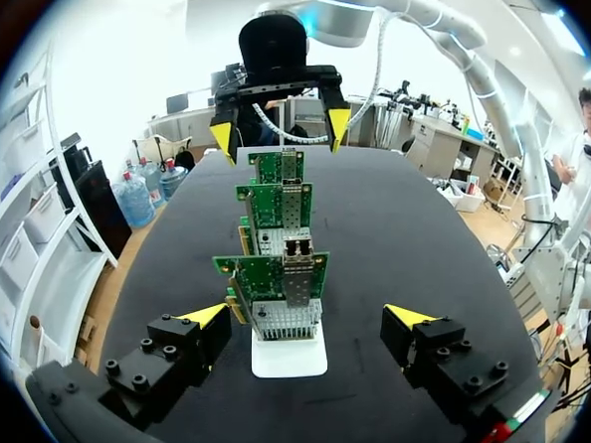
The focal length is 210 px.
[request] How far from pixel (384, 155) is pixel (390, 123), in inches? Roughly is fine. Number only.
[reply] 77
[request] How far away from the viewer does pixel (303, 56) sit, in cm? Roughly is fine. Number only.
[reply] 17
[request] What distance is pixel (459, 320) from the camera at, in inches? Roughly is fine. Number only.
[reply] 8
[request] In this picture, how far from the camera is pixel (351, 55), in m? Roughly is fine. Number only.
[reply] 2.09
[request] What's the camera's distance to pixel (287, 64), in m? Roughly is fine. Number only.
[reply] 0.18
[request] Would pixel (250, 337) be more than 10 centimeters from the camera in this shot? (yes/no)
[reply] yes
